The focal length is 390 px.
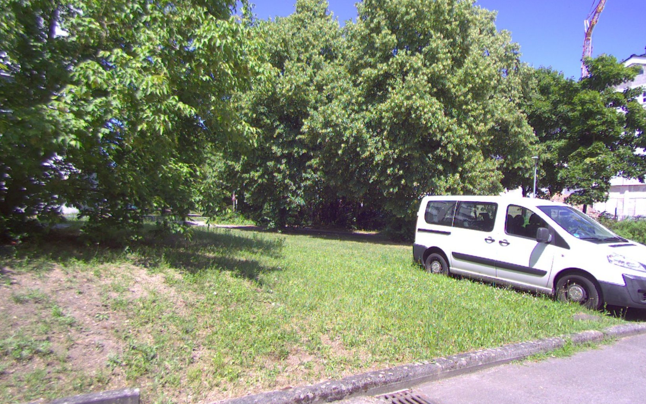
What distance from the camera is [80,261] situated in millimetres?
4262

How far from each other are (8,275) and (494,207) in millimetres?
7524

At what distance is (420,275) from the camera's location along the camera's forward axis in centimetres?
756

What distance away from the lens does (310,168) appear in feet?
67.0

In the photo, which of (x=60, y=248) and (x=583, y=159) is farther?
(x=583, y=159)

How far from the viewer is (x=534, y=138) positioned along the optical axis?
23.6 m

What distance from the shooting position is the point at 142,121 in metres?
4.42

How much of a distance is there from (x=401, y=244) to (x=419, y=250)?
653 cm

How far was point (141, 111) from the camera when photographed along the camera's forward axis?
13.4 feet

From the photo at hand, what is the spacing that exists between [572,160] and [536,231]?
1726 cm

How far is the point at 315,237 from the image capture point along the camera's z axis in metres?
17.9

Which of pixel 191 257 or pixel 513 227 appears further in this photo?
pixel 513 227

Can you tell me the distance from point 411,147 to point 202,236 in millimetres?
9838

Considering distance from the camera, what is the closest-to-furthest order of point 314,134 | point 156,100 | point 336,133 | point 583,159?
point 156,100
point 336,133
point 314,134
point 583,159

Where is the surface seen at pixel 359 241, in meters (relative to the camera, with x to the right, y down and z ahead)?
(1.59, 1.64, 16.83)

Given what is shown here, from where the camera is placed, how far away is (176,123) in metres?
7.20

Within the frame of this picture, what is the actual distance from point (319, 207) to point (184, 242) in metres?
30.4

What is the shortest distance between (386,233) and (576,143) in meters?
13.5

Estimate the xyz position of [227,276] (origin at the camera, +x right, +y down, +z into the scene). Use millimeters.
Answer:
(-1251, 934, 5067)

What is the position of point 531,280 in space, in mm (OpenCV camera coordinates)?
(3760, 1360, 6922)

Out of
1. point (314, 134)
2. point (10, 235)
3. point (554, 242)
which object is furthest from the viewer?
point (314, 134)

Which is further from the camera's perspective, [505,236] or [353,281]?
[505,236]

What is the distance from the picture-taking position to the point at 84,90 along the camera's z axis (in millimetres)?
4178
